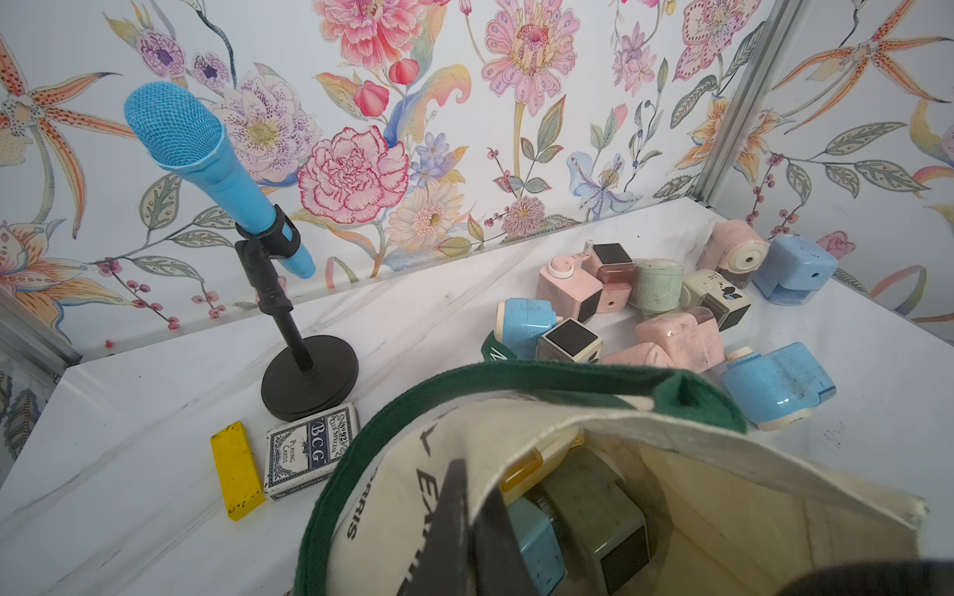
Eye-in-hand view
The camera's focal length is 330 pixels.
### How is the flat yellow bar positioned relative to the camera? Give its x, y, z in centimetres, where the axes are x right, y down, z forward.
(-23.6, 16.8, 33.1)

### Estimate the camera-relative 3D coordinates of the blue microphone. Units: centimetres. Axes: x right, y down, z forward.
(-18.6, -9.2, 21.2)

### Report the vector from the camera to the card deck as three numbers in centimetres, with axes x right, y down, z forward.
(-16.7, 15.0, 34.0)

